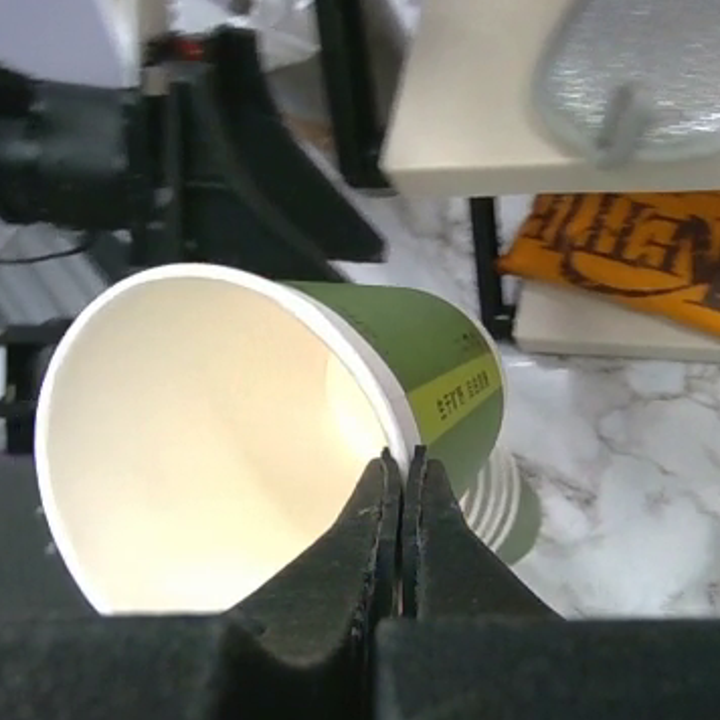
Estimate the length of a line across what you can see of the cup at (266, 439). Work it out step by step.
Physical span: about 10.2 cm
Edges: (37, 439), (494, 439)
Span in pixels = 494 - 37 = 457 px
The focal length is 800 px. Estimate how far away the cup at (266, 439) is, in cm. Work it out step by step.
Distance = focal length * physical span / span in pixels = 800 * 10.2 / 457 = 17.9 cm
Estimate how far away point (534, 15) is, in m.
0.326
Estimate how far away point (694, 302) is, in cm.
44.3
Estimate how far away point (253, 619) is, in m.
0.076
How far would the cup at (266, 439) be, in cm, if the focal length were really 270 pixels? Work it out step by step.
Distance = focal length * physical span / span in pixels = 270 * 10.2 / 457 = 6.0 cm
